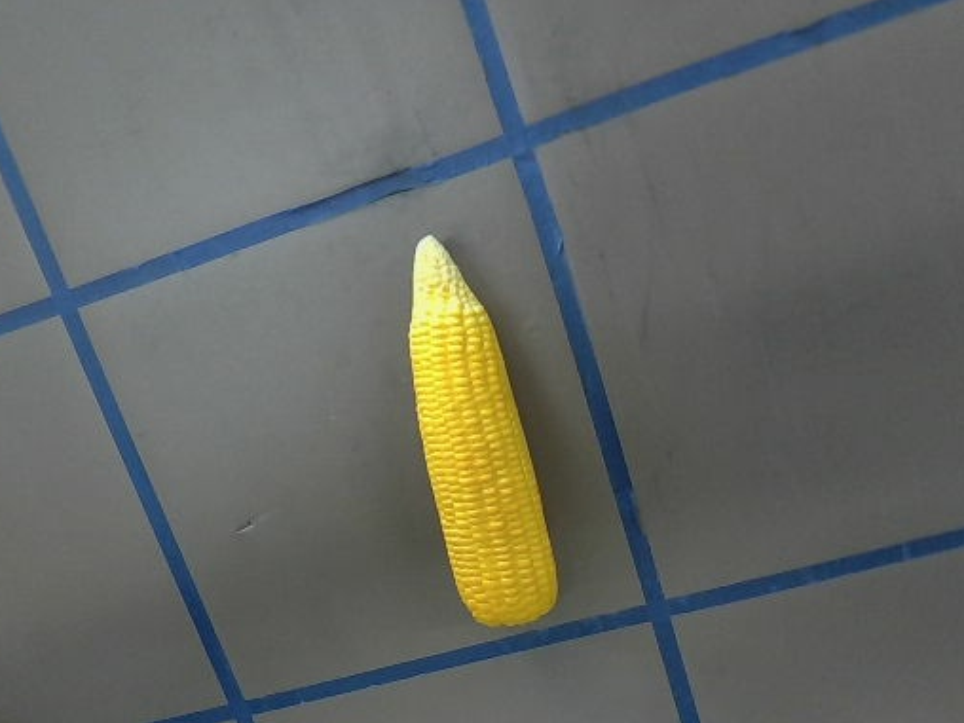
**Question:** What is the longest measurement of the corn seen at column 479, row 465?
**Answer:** roughly 7.1 in

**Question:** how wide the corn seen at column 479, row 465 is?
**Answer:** roughly 1.7 in

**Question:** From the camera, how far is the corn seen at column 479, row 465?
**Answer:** roughly 15.5 in

